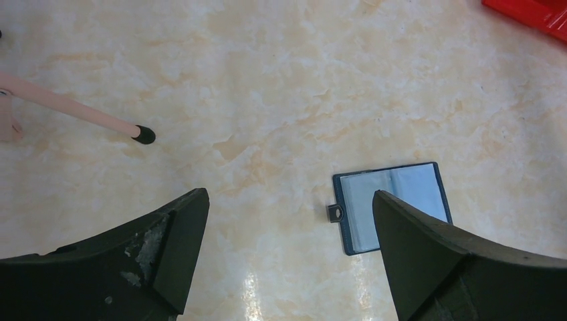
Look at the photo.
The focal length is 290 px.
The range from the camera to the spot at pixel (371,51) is 16.9 inches.
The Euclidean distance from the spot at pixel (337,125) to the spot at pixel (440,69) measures 7.8 inches.
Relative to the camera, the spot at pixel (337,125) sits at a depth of 15.6 inches.
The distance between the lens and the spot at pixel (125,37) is 14.5 inches.
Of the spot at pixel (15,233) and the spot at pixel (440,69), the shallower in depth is the spot at pixel (15,233).
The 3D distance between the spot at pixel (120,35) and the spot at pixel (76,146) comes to 6.0 inches.
